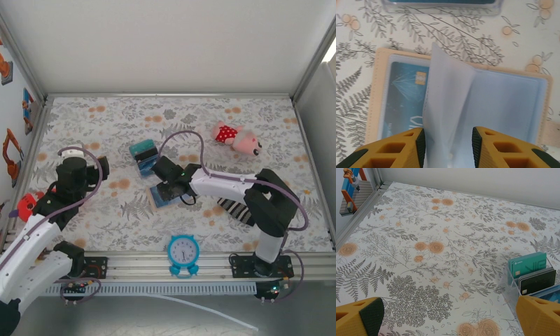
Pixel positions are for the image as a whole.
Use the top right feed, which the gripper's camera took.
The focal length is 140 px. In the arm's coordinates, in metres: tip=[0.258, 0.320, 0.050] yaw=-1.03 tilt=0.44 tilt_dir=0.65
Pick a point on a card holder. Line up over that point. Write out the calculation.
Card holder: pixel (372, 98)
Spot straight below the gripper: (450, 122)
Error right in the image ≈ -0.075 m
Error up in the image ≈ 0.021 m
Image right, in the arm's axes = (cos(yaw), sin(yaw)) = (cos(-1.03), sin(-1.03)) = (0.515, -0.857)
Image up, in the arm's axes = (-sin(yaw), cos(yaw)) = (0.857, 0.515)
Move = error right × image right + error up × image up = -0.075 × (0.515, -0.857) + 0.021 × (0.857, 0.515) = (-0.021, 0.075) m
Target = tip + move = (0.258, 0.320) + (-0.021, 0.075) = (0.237, 0.395) m
Distance to move = √((-0.021)² + 0.075²) = 0.078 m
Lined up before the move (within 0.02 m)? 0.078 ≥ 0.02, so no
